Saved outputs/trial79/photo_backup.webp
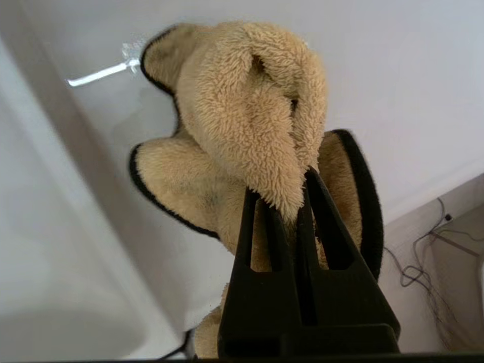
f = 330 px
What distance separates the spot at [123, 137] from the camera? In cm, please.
around 25.8 cm
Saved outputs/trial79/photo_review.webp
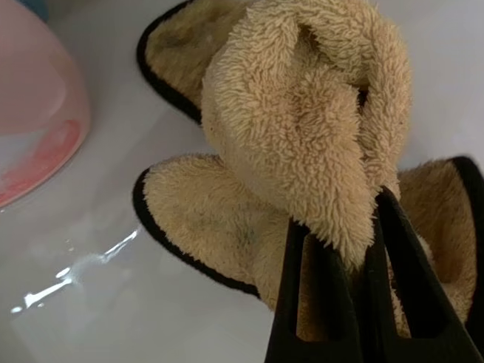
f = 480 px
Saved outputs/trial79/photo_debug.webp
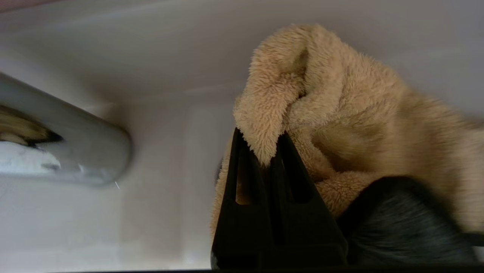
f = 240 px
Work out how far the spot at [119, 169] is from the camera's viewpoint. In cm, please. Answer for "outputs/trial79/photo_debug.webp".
around 28.6 cm
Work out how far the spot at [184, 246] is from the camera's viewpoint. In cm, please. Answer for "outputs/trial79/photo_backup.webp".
around 28.3 cm
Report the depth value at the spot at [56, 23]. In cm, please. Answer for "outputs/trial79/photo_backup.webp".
around 23.2 cm
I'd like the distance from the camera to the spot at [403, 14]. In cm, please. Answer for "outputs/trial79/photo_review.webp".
around 24.7 cm
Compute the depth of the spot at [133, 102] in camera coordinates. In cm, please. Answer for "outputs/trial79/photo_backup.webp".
around 25.3 cm
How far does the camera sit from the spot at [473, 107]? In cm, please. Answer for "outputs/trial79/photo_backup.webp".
around 30.8 cm
